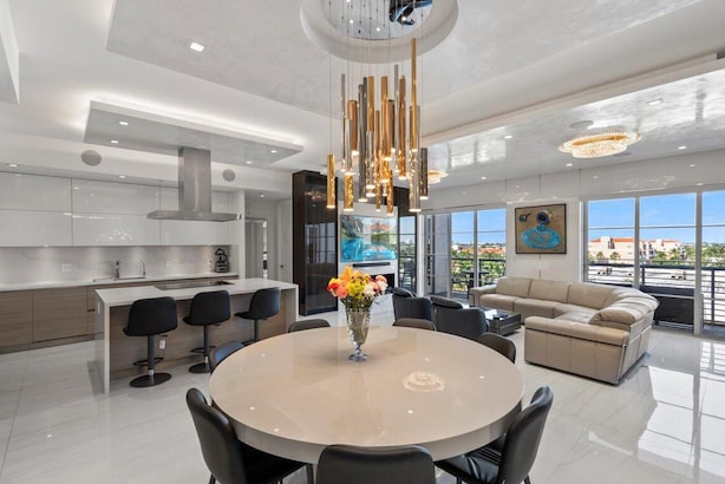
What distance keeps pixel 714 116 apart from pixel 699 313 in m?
3.68

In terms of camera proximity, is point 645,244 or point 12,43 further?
point 645,244

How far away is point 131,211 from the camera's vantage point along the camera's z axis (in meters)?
6.12

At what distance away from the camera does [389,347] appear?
249 cm

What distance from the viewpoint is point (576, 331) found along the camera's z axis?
3.99 meters

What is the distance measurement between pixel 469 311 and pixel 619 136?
284 cm

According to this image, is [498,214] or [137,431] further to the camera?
[498,214]

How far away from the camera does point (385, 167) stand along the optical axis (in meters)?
2.86

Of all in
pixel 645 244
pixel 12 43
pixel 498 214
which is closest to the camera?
pixel 12 43

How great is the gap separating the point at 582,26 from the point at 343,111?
5.57 ft

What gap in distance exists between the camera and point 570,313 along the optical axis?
526 cm

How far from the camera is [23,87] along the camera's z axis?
3409mm

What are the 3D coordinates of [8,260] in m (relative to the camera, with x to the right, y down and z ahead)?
(-5.44, 0.28, 5.35)

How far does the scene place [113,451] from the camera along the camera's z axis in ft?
8.56

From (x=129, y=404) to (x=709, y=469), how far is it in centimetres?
474

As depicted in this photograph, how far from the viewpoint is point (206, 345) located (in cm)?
431

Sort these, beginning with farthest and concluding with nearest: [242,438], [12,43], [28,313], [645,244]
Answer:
[645,244] > [28,313] > [12,43] > [242,438]

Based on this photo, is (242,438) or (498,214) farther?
(498,214)

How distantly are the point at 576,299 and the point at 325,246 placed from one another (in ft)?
16.5

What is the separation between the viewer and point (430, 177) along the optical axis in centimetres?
648

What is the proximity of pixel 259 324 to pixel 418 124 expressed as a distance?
371cm

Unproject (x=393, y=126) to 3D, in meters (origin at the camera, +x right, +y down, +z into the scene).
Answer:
(0.23, -0.85, 2.54)

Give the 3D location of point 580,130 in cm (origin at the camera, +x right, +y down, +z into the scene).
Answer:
(273, -140, 429)
